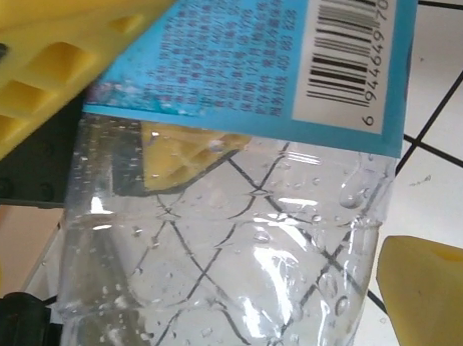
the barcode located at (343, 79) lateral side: right
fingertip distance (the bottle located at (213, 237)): 0.7 inches
